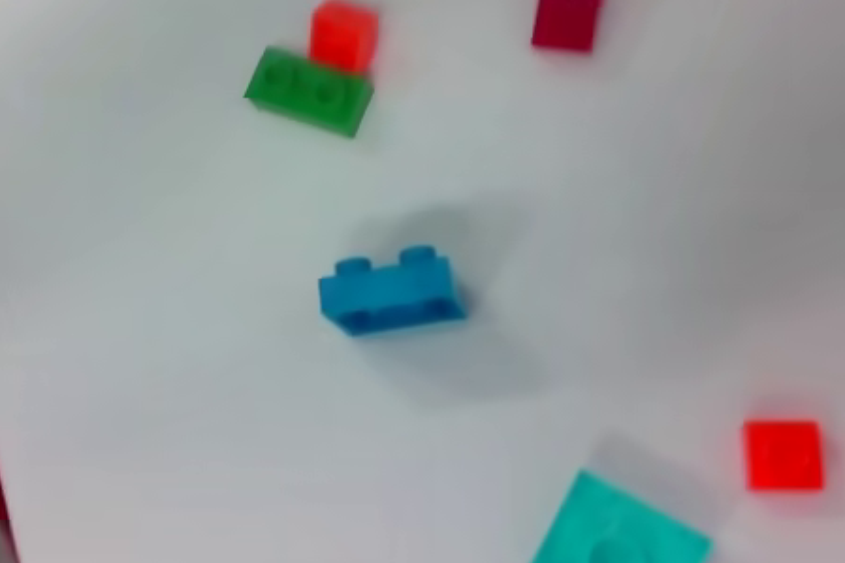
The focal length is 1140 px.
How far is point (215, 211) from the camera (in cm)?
32.1
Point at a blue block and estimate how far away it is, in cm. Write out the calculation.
Location: (392, 294)
Edges: (321, 301), (453, 280)
Apparent span = √((453 - 321)² + (301 - 280)²) = 134 px
True span ≈ 3.2 cm
Depth = focal length × true span / apparent span = 1140 × 3.2 / 134 = 27.2 cm
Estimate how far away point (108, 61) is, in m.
0.345
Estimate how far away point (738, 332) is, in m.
0.274
